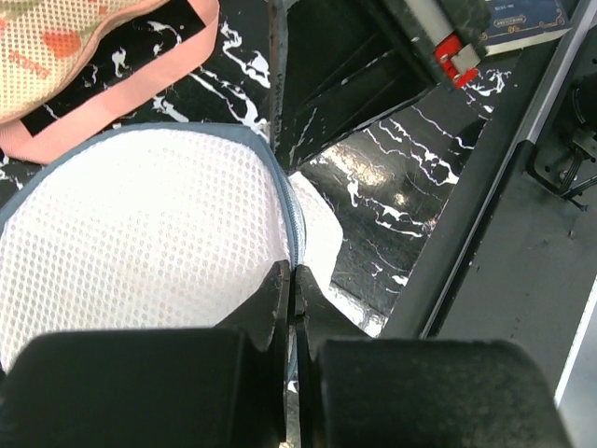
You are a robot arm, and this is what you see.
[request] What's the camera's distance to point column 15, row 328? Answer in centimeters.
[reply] Looks like 16.1 centimeters.
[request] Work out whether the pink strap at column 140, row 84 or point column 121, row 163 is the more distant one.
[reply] Farther: the pink strap at column 140, row 84
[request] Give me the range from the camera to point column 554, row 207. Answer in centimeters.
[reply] Roughly 34.0 centimeters from the viewpoint.
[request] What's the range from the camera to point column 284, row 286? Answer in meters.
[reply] It's 0.112 meters away.
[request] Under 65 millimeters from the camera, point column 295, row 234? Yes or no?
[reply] No.
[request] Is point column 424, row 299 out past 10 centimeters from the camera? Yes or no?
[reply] Yes.
